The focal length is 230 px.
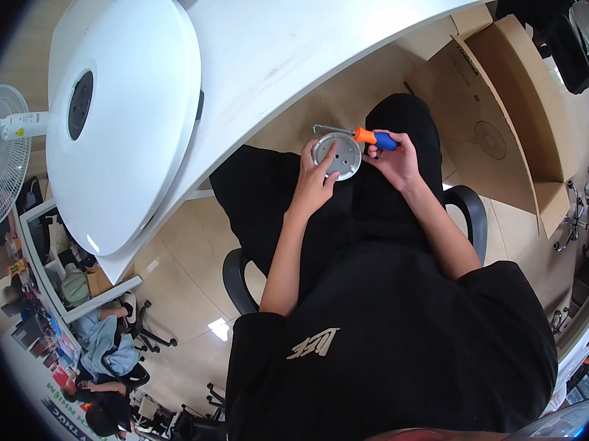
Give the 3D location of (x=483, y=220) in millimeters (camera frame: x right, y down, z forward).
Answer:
(408, 8, 366)

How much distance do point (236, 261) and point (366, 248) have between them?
0.928 ft

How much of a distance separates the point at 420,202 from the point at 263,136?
706 mm

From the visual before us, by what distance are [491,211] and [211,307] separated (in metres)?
1.632

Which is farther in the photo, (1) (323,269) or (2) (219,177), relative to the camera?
(2) (219,177)

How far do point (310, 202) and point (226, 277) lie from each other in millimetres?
255

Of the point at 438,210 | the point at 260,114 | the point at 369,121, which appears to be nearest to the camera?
the point at 260,114

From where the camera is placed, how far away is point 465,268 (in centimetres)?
32.6

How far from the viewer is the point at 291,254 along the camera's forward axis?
44.6 cm

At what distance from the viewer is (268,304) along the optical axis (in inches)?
16.66

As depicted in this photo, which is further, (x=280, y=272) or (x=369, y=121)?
(x=369, y=121)

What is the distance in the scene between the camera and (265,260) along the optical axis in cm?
56.8

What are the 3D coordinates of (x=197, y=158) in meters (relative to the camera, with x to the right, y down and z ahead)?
(-0.106, -0.064, 0.221)

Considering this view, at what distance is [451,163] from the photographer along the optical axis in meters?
0.788

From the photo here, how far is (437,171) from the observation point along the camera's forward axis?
44.8 cm

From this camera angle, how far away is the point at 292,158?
592 millimetres

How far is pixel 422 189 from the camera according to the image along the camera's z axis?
39.1cm

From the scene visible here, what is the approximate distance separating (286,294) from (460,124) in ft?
2.482

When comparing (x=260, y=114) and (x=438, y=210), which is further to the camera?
(x=438, y=210)

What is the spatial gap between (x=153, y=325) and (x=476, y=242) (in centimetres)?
194.1

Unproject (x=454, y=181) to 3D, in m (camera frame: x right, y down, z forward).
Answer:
(0.722, -0.170, 0.829)

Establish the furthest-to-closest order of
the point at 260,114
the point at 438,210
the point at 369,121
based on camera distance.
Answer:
the point at 369,121, the point at 438,210, the point at 260,114

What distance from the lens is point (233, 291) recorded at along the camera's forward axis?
48.6 centimetres
